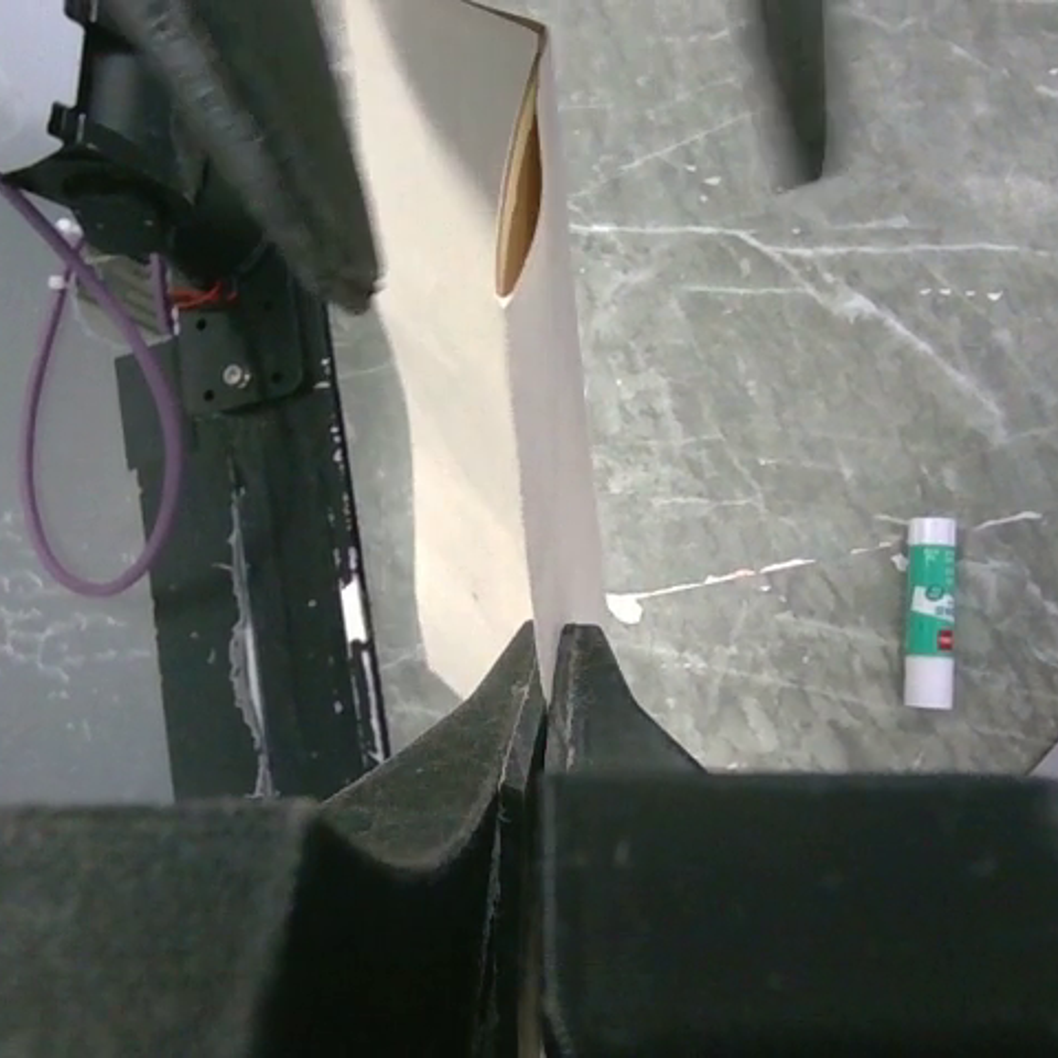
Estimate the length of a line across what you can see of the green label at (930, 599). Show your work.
True size ≈ 4.7 cm
Endpoints: (930, 545), (930, 655)
Apparent size = 655 − 545 = 110 px
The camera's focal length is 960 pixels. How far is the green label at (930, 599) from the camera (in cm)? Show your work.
Depth = focal length × true size / apparent size = 960 × 4.7 / 110 = 41.0 cm
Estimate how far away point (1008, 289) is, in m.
0.433
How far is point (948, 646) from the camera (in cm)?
40.3
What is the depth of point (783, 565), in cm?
43.9
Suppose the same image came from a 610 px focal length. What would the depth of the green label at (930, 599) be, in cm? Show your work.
Depth = focal length × true size / apparent size = 610 × 4.7 / 110 = 26.1 cm
